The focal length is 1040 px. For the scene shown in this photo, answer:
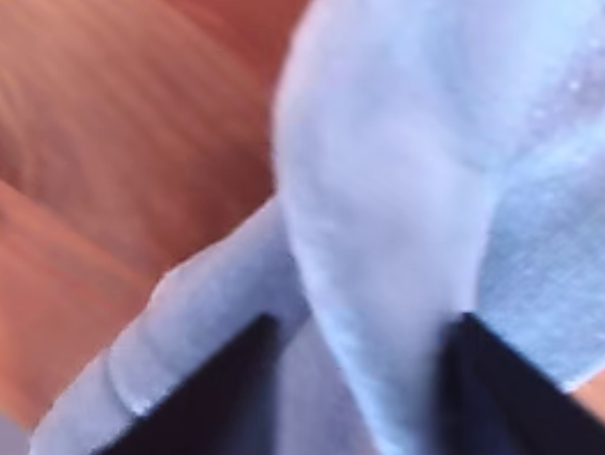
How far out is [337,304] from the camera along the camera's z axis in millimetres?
112

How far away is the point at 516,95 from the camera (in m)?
0.121

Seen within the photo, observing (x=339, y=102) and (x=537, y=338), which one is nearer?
(x=339, y=102)

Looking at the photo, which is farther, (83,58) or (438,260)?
(83,58)

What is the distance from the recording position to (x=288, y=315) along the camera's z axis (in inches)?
5.36

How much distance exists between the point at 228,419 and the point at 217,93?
0.074m

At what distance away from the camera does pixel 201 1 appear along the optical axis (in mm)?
159

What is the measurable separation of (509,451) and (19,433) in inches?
4.90

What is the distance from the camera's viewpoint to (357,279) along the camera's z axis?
0.112 m

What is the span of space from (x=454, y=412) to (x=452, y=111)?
1.37 inches

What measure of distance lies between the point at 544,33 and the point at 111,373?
76mm

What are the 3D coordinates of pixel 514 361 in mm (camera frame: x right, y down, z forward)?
(23, 15, 116)

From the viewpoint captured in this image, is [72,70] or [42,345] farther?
[42,345]

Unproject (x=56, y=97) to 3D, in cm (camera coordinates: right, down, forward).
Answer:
(-4.0, -2.1, 17.0)

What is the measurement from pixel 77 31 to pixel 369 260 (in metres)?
0.076

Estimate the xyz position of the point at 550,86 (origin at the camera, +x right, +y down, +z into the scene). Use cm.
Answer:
(3.0, -1.7, 12.4)

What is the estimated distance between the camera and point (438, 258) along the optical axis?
11.8 centimetres

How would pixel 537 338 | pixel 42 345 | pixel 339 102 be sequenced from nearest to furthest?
pixel 339 102 < pixel 537 338 < pixel 42 345

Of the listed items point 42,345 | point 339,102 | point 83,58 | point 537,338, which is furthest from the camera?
point 42,345

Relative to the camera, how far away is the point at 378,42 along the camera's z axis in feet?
0.355

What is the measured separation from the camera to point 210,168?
172mm

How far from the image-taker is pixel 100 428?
0.485 feet

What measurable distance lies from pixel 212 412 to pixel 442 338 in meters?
0.030
